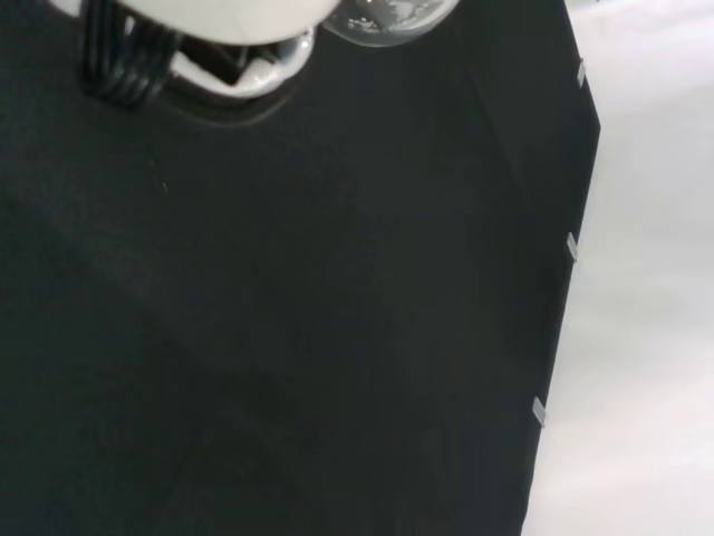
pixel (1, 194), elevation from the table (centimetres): 0.0
